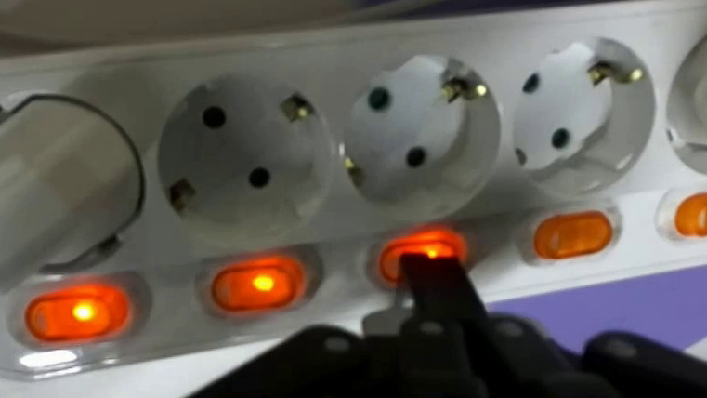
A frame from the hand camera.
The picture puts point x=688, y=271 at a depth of 246 mm.
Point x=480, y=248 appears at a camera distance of 177 mm.
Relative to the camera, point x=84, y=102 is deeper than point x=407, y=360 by 25 mm.
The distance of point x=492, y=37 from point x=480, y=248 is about 52 mm.
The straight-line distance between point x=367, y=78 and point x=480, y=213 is 46 mm.
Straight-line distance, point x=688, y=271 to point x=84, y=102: 208 mm.
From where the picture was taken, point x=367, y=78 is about 156 mm away.
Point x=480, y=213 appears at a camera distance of 174 mm.
